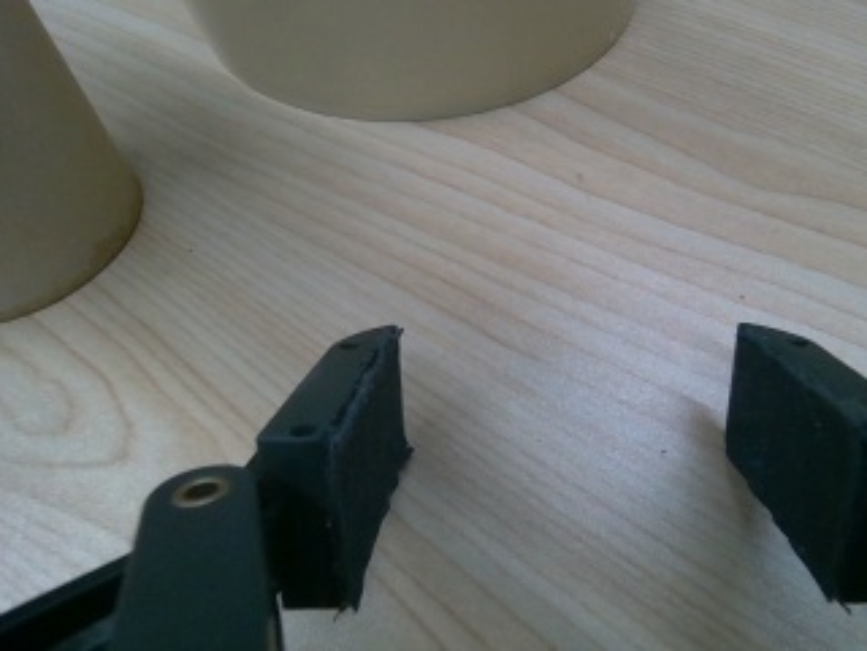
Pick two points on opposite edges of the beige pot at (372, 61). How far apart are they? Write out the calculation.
Actual size ≈ 9.8 cm
Edge pixels: (223, 59), (591, 59)
Size in pixels = 591 − 223 = 368 px
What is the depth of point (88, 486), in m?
0.103
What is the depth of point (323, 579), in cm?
6.5
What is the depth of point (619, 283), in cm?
12.5
